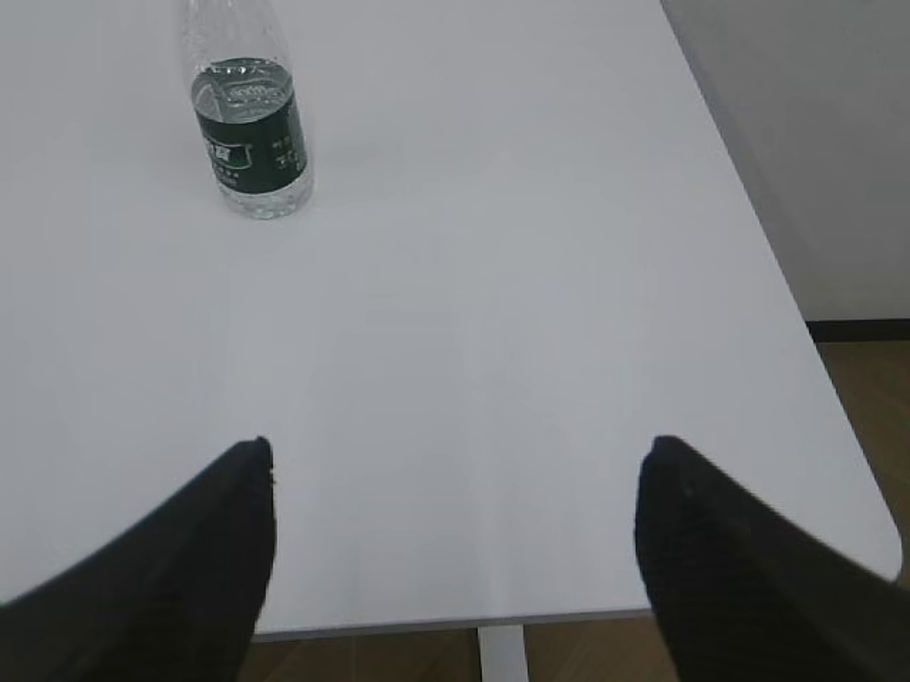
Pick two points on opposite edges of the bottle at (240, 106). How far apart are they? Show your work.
True span ≈ 5.1 cm
Edge pixels: (196, 116), (294, 95)
Apparent span = √((294 − 196)² + (116 − 95)²) = 100 px
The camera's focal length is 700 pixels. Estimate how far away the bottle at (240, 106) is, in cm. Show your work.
Distance = focal length × true span ÷ apparent span = 700 × 5.1 ÷ 100 = 35.7 cm
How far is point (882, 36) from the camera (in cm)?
69.8
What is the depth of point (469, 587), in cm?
30.5
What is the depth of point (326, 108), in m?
0.480
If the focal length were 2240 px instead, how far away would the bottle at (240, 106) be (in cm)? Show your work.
Distance = focal length × true span ÷ apparent span = 2240 × 5.1 ÷ 100 = 114.2 cm
